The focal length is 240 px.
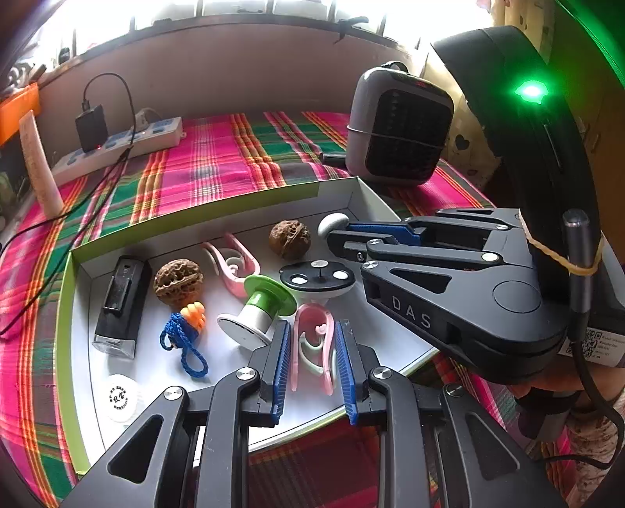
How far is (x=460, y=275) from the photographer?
73mm

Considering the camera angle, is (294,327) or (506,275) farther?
(294,327)

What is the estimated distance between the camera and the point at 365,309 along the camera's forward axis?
154 mm

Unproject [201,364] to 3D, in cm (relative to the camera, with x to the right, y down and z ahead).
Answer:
(-6.2, 5.5, 11.6)

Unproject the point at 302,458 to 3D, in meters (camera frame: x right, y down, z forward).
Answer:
(-0.005, 0.099, 0.094)

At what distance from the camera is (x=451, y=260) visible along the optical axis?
0.085 m

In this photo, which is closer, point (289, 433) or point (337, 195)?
point (289, 433)

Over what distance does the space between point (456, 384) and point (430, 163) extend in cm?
24.6

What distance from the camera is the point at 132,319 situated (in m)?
0.111

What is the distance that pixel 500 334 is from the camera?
45mm

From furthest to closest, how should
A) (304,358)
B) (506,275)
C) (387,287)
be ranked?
(304,358) > (387,287) > (506,275)

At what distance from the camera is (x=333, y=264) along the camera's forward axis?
0.502 feet

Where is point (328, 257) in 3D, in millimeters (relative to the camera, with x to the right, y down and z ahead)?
(12, -6, 176)

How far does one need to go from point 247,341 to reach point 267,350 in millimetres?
26

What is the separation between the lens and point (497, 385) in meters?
0.127

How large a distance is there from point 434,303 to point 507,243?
2.08 inches

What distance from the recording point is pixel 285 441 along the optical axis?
0.074 meters

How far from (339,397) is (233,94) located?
520 millimetres

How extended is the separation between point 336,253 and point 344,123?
348 millimetres

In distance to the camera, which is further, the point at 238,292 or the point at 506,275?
the point at 238,292

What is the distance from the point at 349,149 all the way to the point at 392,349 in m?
0.199

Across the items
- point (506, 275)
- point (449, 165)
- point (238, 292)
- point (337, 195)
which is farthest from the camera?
point (449, 165)

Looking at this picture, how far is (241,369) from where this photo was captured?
0.258 ft
